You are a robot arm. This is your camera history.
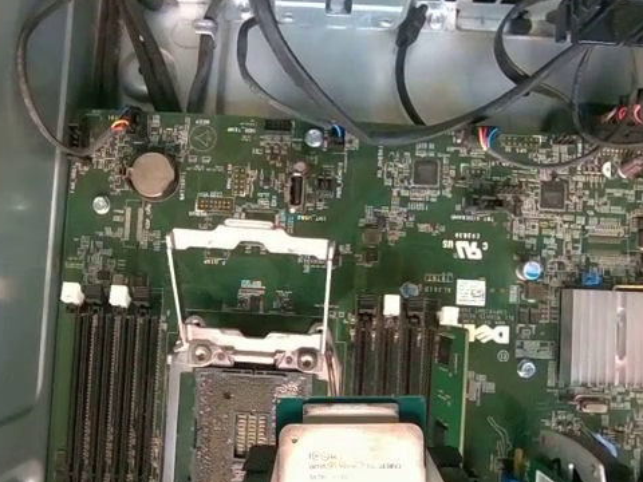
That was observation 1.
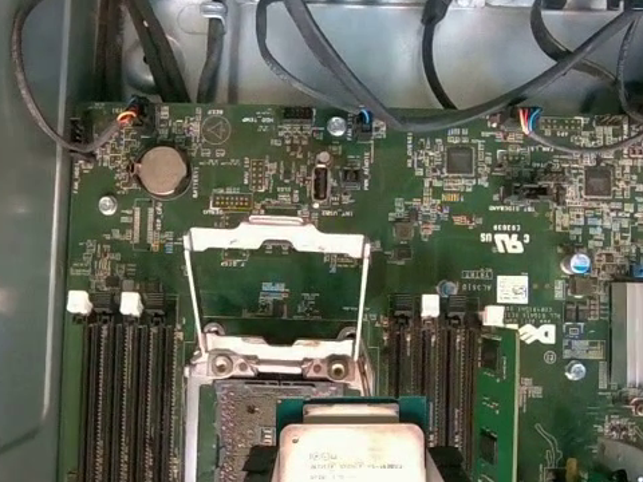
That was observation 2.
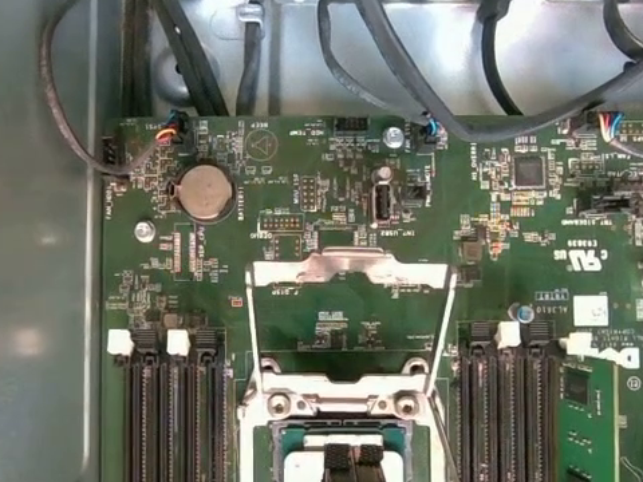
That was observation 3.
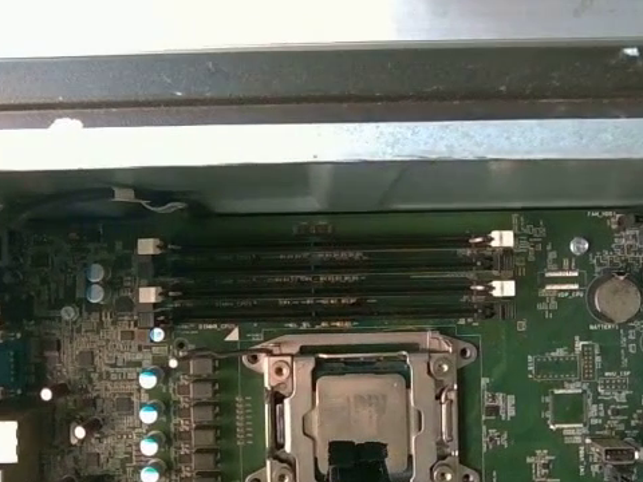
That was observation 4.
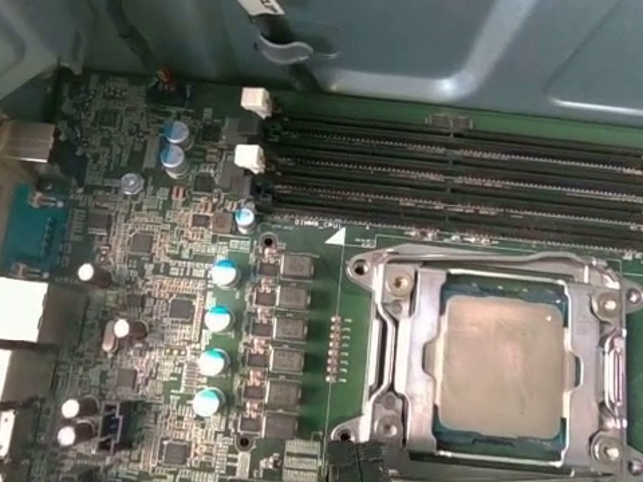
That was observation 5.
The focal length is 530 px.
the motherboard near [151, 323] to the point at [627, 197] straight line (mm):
169
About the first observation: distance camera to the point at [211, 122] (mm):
245
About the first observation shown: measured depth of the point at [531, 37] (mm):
263
